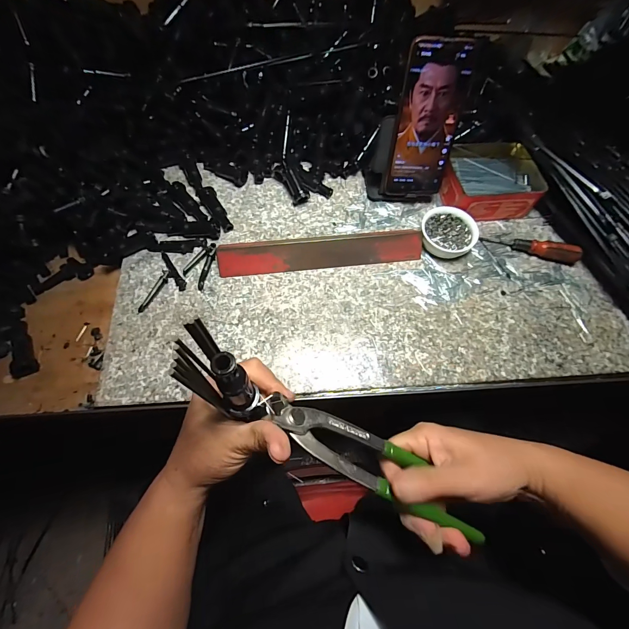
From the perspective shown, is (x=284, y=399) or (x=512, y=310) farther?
(x=512, y=310)

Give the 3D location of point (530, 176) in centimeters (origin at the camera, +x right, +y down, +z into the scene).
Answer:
(30.8, -19.6, 47.3)

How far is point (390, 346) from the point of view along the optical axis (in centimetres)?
38.1

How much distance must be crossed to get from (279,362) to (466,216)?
313mm

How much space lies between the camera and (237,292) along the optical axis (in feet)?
1.313

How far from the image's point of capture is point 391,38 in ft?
1.681

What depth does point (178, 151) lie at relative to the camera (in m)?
0.484

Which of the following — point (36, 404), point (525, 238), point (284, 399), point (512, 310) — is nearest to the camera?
point (284, 399)

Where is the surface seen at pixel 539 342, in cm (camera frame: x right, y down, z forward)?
(27.0, 3.4, 39.6)

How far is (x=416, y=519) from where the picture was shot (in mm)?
246

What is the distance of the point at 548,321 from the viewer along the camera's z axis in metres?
0.409

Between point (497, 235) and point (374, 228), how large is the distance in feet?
0.573

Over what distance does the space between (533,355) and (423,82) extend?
1.123ft

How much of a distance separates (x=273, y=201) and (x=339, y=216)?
0.096 meters

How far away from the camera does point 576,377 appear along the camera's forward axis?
384 mm

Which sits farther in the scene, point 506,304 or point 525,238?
point 525,238

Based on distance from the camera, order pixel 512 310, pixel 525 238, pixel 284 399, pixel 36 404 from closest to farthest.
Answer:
pixel 284 399
pixel 36 404
pixel 512 310
pixel 525 238

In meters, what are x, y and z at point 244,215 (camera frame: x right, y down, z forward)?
(-0.097, -0.138, 0.454)

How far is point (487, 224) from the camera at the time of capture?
477 mm

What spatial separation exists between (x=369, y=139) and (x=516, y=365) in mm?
352

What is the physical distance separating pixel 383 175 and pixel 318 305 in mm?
210

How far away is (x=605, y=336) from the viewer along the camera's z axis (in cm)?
40.5

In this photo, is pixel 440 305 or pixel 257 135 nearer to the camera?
pixel 440 305
